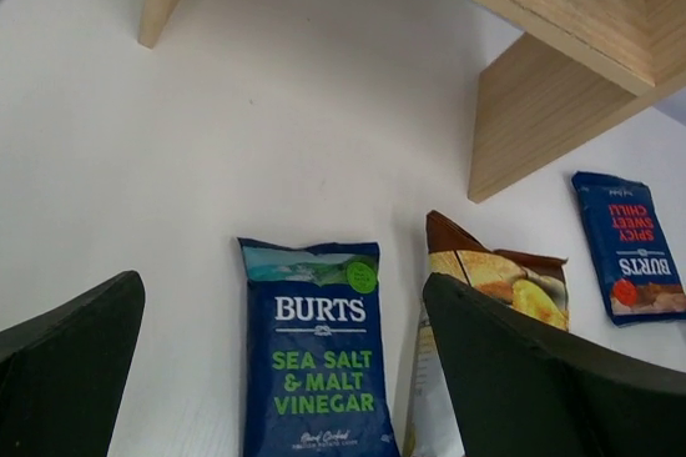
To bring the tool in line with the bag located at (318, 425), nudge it right.
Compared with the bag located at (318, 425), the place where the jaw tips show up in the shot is higher.
